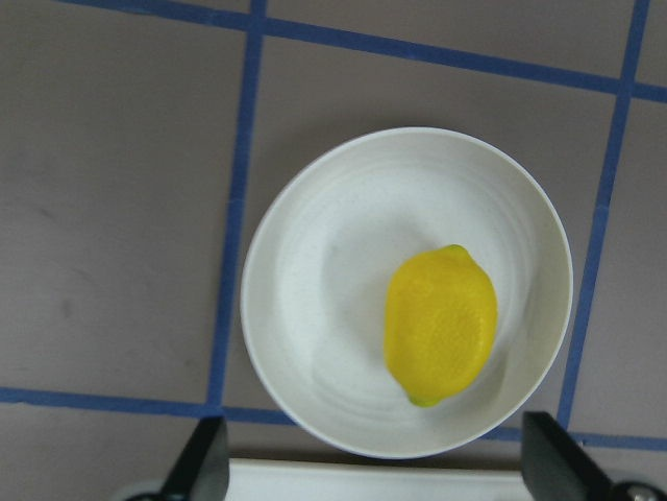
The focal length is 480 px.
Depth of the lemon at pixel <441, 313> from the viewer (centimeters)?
I'd say 25.6 cm.
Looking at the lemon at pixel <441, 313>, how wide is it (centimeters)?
My estimate is 5.9 cm.
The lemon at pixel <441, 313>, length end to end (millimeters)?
I'd put the lemon at pixel <441, 313> at 87 mm.
